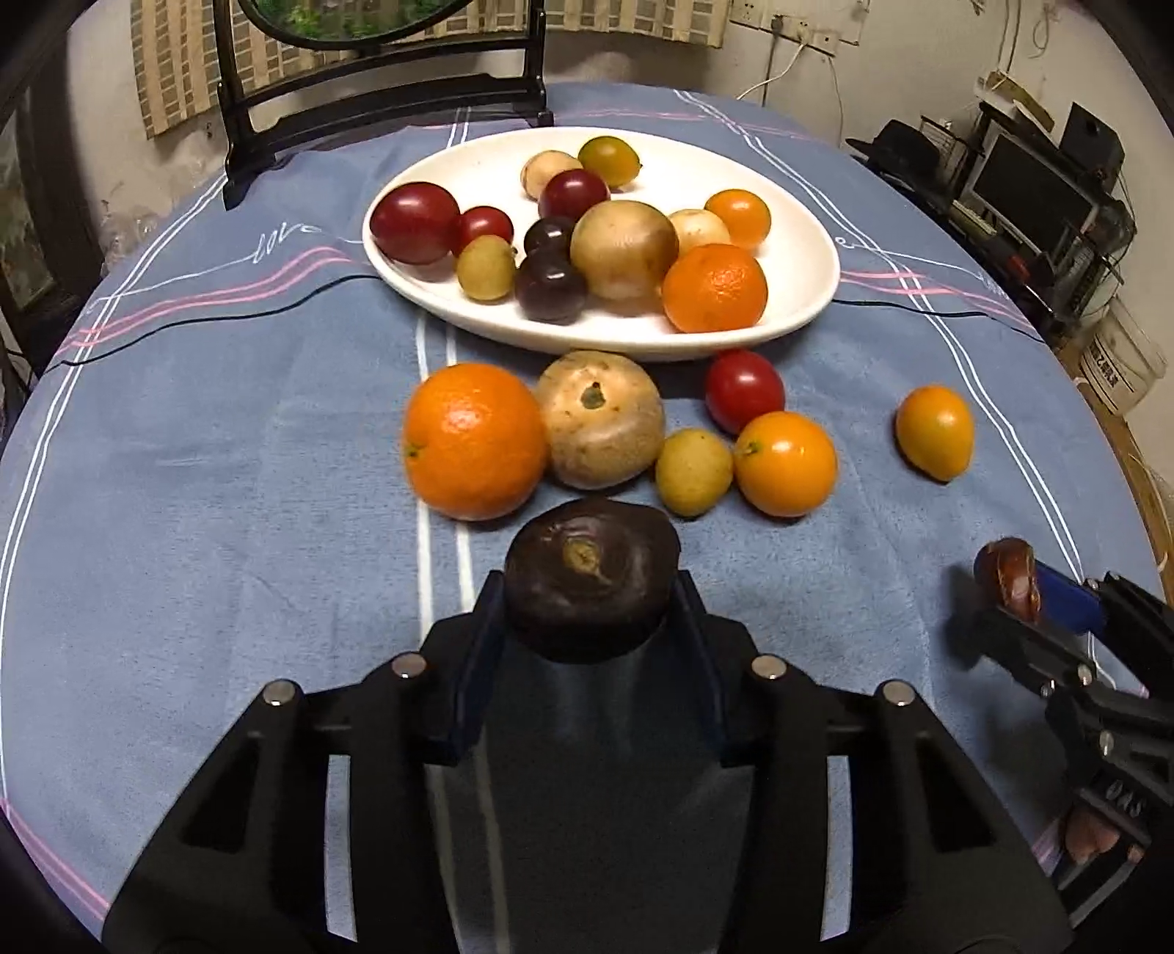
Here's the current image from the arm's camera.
- In the wrist camera image, does the orange-yellow fruit near (935, 425) need to be moved right or left to be at the small orange fruit near (475, 448)?
[A] right
[B] left
- B
- Estimate the width of the small orange fruit near (475, 448): is it above 2.4 cm?
[A] Yes
[B] No
- A
